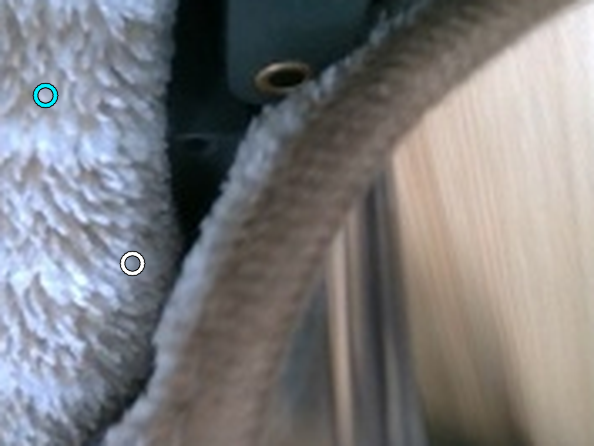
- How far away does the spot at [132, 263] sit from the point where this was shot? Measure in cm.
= 7.7
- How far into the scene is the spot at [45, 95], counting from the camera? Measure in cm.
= 6.9
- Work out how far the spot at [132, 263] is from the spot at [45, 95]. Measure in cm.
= 2.0
